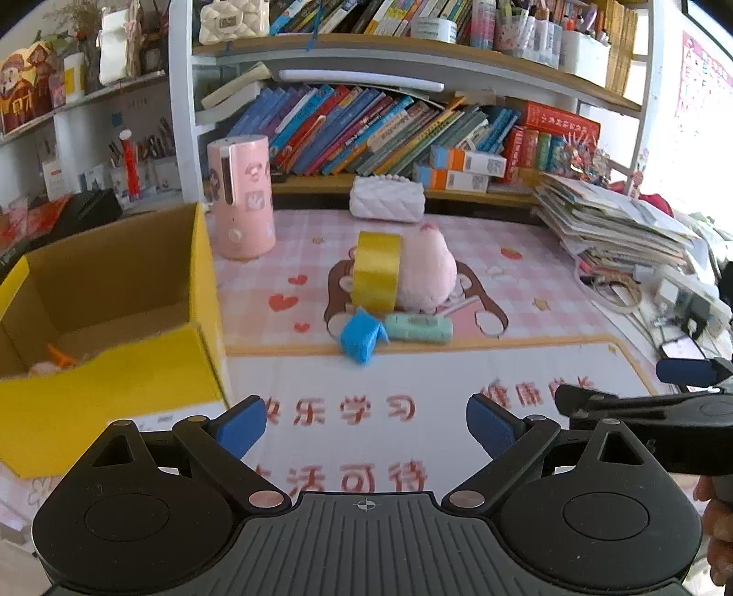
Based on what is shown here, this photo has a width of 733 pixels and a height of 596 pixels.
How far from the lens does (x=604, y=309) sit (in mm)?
406

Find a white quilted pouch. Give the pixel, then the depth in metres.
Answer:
[387,200], 0.530 metres

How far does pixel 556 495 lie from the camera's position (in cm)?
5.5

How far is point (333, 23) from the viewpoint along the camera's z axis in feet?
1.495

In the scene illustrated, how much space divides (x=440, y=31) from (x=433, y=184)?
0.300 metres

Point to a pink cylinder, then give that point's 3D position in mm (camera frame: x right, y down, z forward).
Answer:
[241,197], at (-161, -150, 394)

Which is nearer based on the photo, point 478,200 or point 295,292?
point 295,292

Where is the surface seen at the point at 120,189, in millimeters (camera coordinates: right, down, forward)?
(-640, -327, 665)

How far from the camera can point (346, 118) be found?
1.909ft

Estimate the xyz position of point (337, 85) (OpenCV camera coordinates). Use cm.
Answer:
(-6.0, -44.3, 54.6)

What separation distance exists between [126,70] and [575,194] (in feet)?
2.596

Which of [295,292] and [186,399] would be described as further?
[295,292]

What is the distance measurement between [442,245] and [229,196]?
26.5cm

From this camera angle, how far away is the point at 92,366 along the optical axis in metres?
0.144

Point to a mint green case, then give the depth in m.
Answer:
(418,328), 0.327 m

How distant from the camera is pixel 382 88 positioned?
0.545m

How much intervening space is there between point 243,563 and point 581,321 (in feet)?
1.478

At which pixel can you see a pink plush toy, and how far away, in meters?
(426, 271), 0.333 meters

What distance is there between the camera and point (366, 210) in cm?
54.3

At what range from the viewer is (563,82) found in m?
0.483

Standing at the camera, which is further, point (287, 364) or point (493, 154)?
point (493, 154)

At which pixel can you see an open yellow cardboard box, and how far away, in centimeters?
(110,321), 32.9 centimeters
